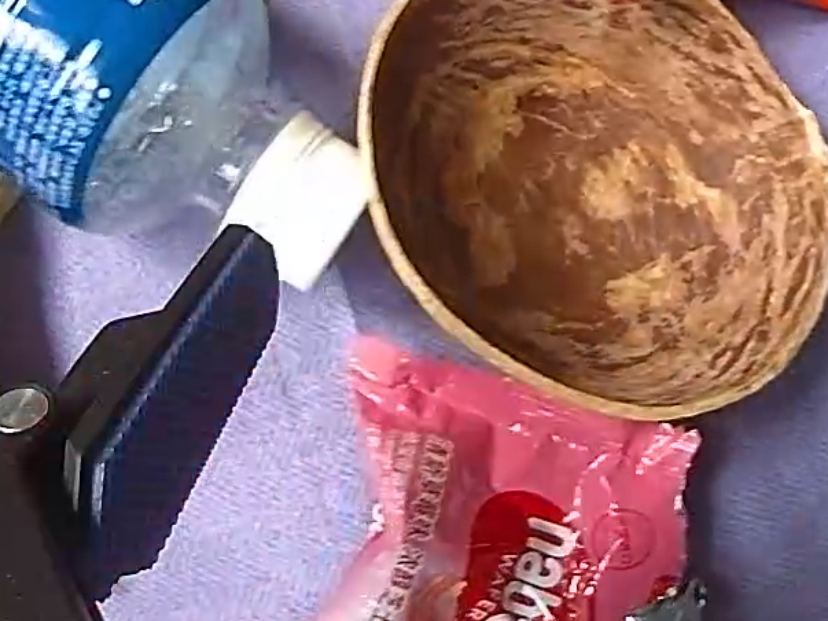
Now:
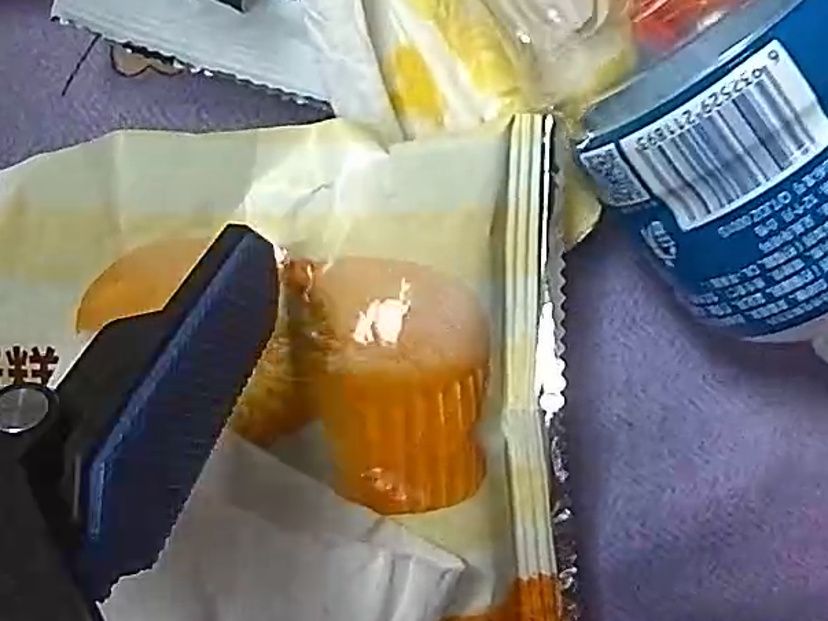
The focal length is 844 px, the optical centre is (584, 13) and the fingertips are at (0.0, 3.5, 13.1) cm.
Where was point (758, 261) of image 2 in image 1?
[15, 151]
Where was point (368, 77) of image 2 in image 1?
out of view
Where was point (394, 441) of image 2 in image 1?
out of view
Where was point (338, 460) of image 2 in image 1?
out of view
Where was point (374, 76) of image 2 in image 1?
out of view
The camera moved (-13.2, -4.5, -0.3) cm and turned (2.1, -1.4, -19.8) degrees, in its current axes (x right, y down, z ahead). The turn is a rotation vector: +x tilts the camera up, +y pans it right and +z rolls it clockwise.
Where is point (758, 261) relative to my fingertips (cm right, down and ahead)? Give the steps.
In image 1: (15, 151)
Lens distortion: too large to triangulate
Estimated depth ≈ 13.2 cm
Right of the camera ≈ 2.9 cm
Down from the camera ≈ 4.1 cm
Offset = (right, down, depth) − fingertips = (2.9, 4.1, 13.2) − (0.0, 3.5, 13.1) = (2.9, 0.6, 0.1) cm
Between the fingers? maybe
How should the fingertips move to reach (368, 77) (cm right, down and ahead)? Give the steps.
In image 1: out of view, so can't triangulate
Estimated depth ≈ 14.3 cm
Right of the camera = (x − centre x) × depth ÷ focal length = (368 − 584) × 14.3 ÷ 844 = -3.7 cm
Down from the camera = (y − centre y) × depth ÷ focal length = (77 − 13) × 14.3 ÷ 844 = 1.1 cm
Offset = (right, down, depth) − fingertips = (-3.7, 1.1, 14.3) − (0.0, 3.5, 13.1) = (-3.7, -2.4, 1.2) cm
Between the fingers? no
